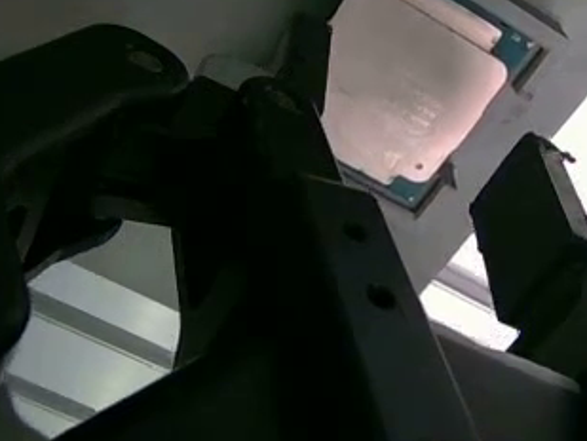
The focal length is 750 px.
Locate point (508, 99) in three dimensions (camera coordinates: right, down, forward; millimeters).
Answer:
(55, -31, 187)

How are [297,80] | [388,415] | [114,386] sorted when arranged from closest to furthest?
1. [388,415]
2. [297,80]
3. [114,386]

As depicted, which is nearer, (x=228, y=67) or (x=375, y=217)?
(x=375, y=217)

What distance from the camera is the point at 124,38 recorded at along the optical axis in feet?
0.36

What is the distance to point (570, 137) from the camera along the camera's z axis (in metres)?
0.20

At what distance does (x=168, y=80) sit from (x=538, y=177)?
0.07 metres

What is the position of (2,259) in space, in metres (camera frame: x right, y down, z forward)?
(-0.026, 0.003, 0.071)

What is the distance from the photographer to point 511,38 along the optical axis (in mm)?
168

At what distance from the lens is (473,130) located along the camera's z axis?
0.19 m

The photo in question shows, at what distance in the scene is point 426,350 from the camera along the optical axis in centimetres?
7.5

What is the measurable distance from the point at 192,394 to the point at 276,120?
4.6 cm

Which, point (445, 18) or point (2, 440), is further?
point (445, 18)

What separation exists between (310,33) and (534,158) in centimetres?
4.9

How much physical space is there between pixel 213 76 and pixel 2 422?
0.226 ft

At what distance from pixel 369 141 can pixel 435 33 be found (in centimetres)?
3.2

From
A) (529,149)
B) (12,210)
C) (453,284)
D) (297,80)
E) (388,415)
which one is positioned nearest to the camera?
(388,415)

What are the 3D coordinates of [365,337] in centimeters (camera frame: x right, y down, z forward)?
(0.7, 1.1, 7.2)

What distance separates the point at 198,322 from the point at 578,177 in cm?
14.3

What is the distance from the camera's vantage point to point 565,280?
123 millimetres

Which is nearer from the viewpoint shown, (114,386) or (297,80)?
(297,80)

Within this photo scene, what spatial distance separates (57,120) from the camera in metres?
0.09

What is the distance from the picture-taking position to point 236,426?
0.07m

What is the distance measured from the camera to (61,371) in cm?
26.7
